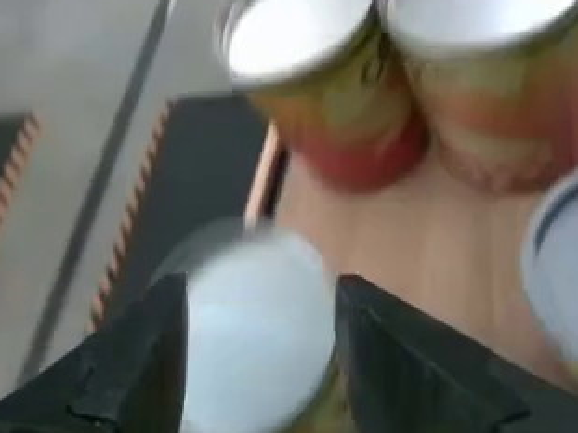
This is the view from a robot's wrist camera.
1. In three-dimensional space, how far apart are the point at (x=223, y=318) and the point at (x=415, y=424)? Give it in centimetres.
11.6
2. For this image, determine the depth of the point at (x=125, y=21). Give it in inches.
83.9
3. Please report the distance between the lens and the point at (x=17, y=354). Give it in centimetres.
164.5
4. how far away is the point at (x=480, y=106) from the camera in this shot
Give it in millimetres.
214
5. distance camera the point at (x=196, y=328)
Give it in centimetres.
19.2
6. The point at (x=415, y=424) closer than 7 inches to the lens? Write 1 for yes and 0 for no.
1
